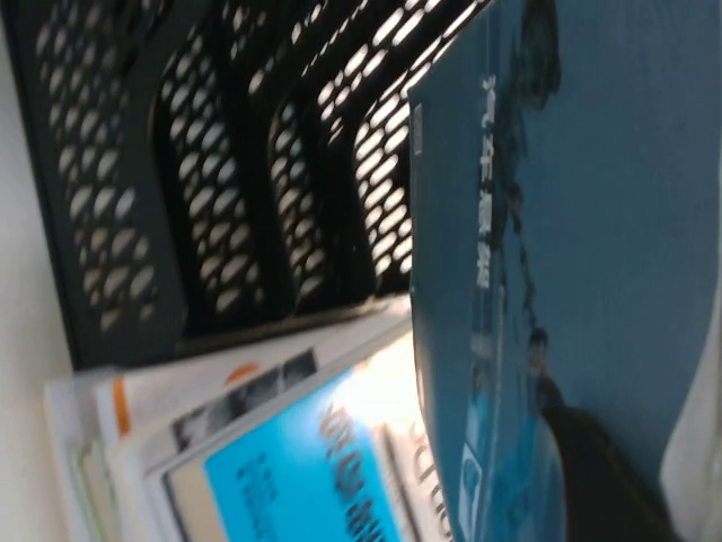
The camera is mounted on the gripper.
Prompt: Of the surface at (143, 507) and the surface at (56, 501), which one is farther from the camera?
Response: The surface at (56, 501).

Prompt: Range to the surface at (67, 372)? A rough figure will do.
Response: 38 centimetres.

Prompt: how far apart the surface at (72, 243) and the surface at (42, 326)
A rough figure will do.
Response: 5 centimetres.

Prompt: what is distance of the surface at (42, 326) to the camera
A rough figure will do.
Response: 38 centimetres.

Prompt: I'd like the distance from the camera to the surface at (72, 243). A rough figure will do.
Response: 38 centimetres.

